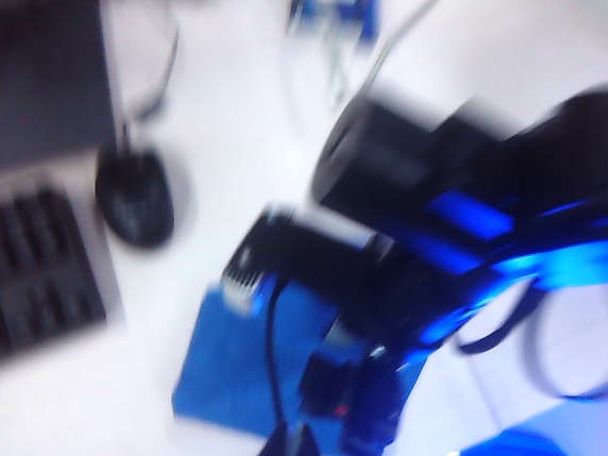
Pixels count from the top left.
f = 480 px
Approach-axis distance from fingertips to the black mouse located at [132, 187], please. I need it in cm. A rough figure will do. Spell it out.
thirty-three centimetres
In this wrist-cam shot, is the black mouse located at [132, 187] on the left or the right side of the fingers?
left
